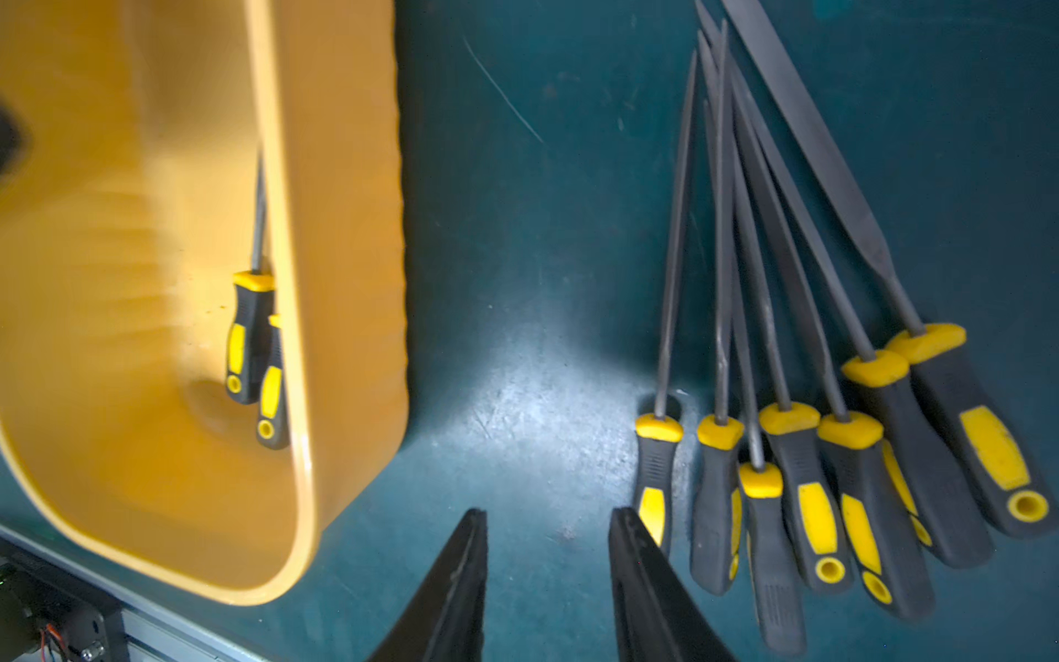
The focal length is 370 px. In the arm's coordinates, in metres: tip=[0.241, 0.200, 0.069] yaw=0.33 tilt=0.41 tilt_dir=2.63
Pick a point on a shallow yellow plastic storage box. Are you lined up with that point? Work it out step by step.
Shallow yellow plastic storage box: pixel (141, 90)
Going straight down, the gripper lands at: (574, 434)
Error right in the picture ≈ -0.208 m
Error up in the picture ≈ 0.139 m
Picture right, in the arm's axes = (cos(yaw), sin(yaw)) = (cos(0.33), sin(0.33)) = (0.946, 0.324)
Picture up, in the arm's axes = (-sin(yaw), cos(yaw)) = (-0.324, 0.946)
Move = error right × picture right + error up × picture up = -0.208 × (0.946, 0.324) + 0.139 × (-0.324, 0.946) = (-0.242, 0.064) m
Goal = tip + move = (0.241, 0.200) + (-0.242, 0.064) = (-0.001, 0.264) m
Distance to move = √((-0.242)² + 0.064²) = 0.250 m
Lined up (within 0.02 m)? 0.250 ≥ 0.02, so no
